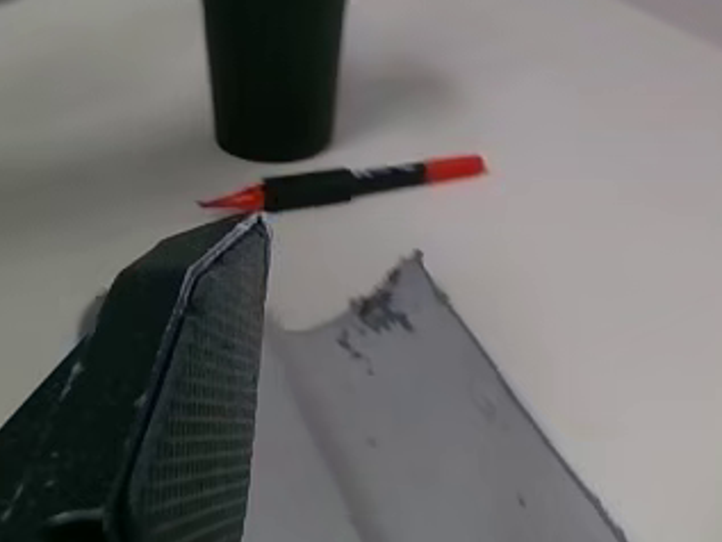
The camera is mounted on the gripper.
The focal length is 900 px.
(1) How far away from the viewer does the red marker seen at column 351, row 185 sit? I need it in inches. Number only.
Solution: 16.2
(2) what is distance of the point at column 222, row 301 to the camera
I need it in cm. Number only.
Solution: 8.2
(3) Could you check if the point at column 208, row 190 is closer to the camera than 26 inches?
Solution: yes
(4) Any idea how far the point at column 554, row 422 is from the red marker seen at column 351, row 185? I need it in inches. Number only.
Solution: 6.2
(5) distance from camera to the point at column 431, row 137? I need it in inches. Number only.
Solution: 18.5
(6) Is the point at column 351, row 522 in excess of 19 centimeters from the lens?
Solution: yes
